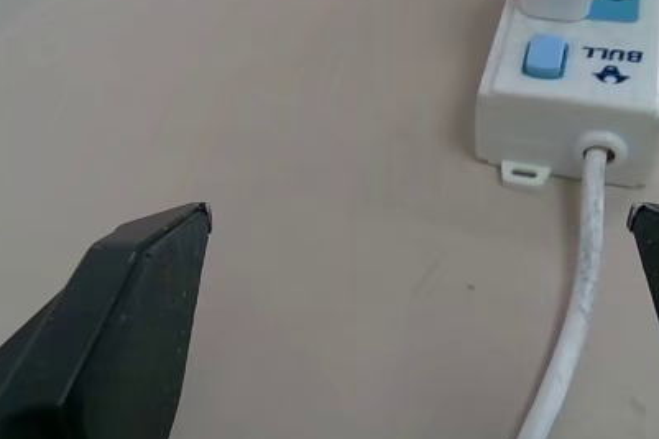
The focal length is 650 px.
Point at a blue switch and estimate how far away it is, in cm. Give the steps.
Pixel: (548, 50)
Opposite edges: (527, 53), (565, 60)
Apparent size = sqrt((565 - 527)**2 + (60 - 53)**2) = 39 px
Physical size ~ 1.2 cm
Depth = focal length * physical size / apparent size = 650 * 1.2 / 39 = 20.0 cm
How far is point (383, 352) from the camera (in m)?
0.18
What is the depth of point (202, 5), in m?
0.30
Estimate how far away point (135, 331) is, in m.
0.07
